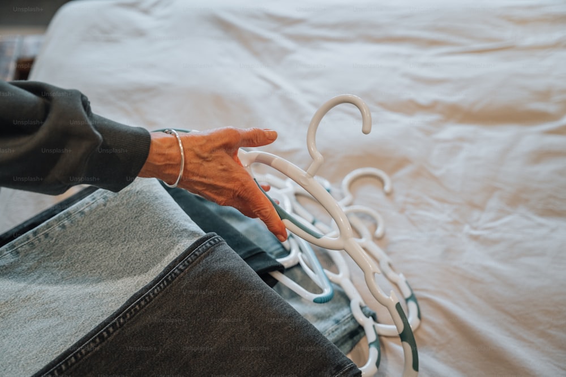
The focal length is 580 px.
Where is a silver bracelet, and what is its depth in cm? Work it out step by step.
Position in the image: (181, 157)
Edge pixels: (175, 130), (176, 186)
Apparent size = √((176 − 175)² + (186 − 130)²) = 56 px
Real size ≈ 6.1 cm
Distance = focal length × real size ÷ apparent size = 580 × 6.1 ÷ 56 = 63.2 cm
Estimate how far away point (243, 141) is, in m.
0.636
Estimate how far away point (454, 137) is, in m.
0.866
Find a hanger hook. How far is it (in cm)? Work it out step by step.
Position in the image: (319, 117)
Edge pixels: (307, 173), (359, 97)
Apparent size = √((359 − 307)² + (173 − 97)²) = 92 px
Real size ≈ 9.9 cm
Distance = focal length × real size ÷ apparent size = 580 × 9.9 ÷ 92 = 62.4 cm
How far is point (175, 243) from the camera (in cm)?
61.2
